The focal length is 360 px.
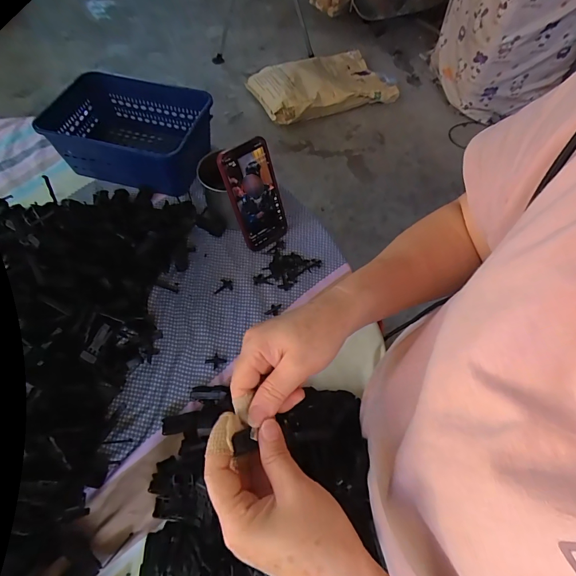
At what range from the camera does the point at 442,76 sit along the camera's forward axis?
218.1cm

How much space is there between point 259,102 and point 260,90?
60mm

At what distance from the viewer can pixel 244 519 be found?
0.701 ft

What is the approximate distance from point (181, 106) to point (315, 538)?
697 millimetres

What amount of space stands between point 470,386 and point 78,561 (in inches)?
16.80

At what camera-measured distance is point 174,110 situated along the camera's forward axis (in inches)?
26.84

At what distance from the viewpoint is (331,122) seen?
6.754 ft

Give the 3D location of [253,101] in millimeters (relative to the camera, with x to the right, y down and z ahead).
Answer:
(-200, -1096, 2133)

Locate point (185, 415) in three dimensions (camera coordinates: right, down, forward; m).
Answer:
(-0.124, 0.155, 0.441)

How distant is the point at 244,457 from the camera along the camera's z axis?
25.9cm

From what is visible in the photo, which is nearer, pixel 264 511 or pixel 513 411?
pixel 513 411

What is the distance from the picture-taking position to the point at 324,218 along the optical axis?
66.20 inches

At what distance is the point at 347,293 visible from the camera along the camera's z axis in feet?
0.95

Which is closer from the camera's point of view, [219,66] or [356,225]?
[356,225]

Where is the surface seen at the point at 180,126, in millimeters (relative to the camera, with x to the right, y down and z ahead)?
(-210, -314, 708)

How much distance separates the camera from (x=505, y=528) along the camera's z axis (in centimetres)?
15.1

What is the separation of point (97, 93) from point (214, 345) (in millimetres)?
555

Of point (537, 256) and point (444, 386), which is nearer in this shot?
point (537, 256)

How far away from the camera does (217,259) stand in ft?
1.88

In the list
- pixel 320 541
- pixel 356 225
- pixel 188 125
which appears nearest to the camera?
pixel 320 541

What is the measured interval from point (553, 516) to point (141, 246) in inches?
18.74

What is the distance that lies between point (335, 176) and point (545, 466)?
180.9 centimetres

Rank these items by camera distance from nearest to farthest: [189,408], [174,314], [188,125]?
[189,408], [174,314], [188,125]
